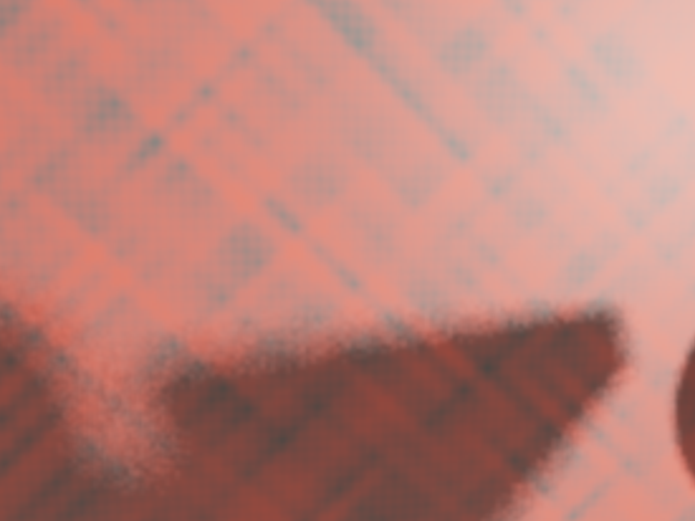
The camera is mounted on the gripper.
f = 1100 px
- Work out how far the point at (494,307) is from the camera's viewpoint. Round it.
- 0.14 metres.
- Between the point at (109,233) and the point at (494,307), how far is it? Round it.
- 0.05 metres.
- depth from camera for the point at (312,145)
Round it.
- 0.13 metres.
- Could you estimate how far the point at (94,256) is from the camera? Round it.
- 0.13 metres.
